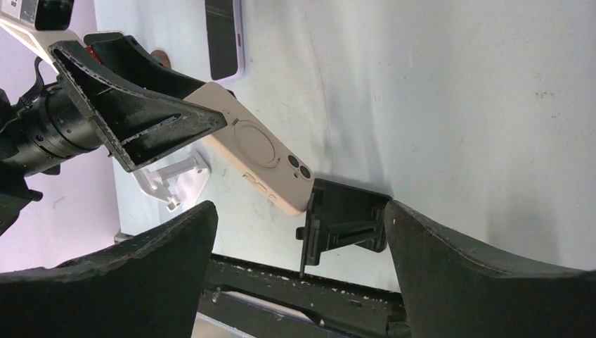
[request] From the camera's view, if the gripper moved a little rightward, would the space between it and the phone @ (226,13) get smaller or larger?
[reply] larger
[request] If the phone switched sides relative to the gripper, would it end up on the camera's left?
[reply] no
